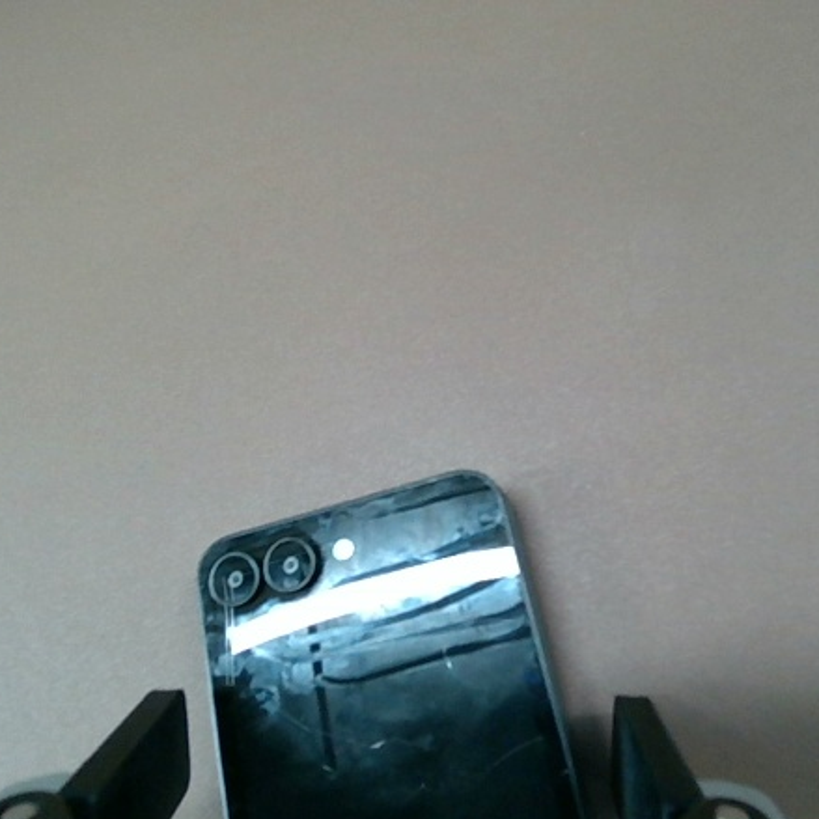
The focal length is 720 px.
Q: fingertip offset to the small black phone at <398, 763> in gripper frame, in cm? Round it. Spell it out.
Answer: left zero centimetres, down zero centimetres, back two centimetres
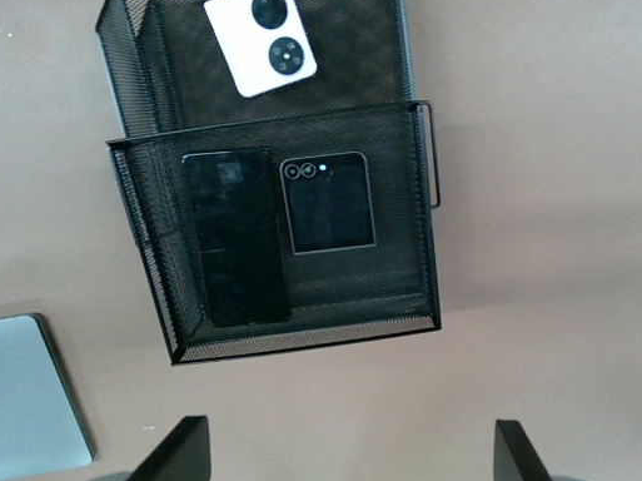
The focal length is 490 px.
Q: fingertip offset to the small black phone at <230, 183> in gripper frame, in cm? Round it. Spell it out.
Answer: left twelve centimetres, up nine centimetres, forward twenty-five centimetres
